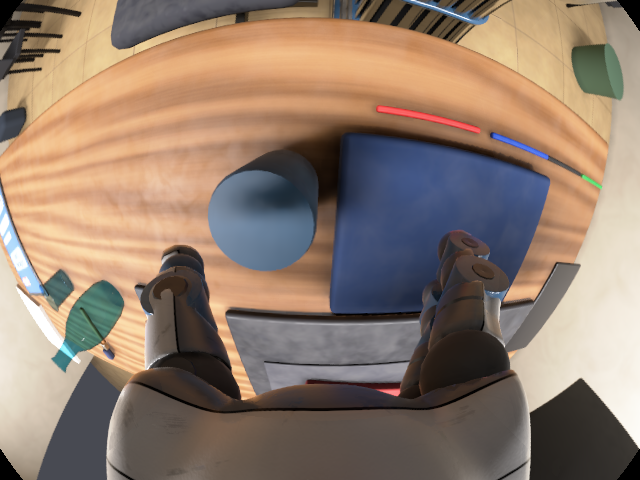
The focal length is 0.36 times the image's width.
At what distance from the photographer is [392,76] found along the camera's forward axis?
0.186 m

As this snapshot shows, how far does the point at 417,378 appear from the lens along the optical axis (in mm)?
66

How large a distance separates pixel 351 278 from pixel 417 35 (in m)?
0.288

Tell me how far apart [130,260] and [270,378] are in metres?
0.346

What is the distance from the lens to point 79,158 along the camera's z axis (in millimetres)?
207

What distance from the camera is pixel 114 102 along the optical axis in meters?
0.179

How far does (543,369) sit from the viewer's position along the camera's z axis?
135.3 centimetres

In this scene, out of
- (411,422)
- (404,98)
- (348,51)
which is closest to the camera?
(411,422)

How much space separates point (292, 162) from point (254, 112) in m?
0.088

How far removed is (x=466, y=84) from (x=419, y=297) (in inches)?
10.70

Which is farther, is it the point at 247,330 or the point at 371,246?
the point at 247,330

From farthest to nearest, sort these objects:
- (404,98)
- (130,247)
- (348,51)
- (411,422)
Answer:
(130,247)
(404,98)
(348,51)
(411,422)

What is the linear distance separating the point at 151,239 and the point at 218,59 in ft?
0.848

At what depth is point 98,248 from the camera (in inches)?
11.27

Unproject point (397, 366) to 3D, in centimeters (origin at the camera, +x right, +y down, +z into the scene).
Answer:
(14.9, 24.4, 38.0)

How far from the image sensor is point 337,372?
1.260 feet

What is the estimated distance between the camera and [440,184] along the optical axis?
8.13 inches

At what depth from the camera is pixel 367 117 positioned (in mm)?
209

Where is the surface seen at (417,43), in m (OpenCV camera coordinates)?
(0.103, -0.207, 0.165)

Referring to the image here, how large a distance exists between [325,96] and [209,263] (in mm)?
256

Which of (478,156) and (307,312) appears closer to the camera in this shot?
(478,156)

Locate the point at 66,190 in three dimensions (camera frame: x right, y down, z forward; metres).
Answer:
(-0.466, -0.091, 0.229)

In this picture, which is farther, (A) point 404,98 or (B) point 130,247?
(B) point 130,247
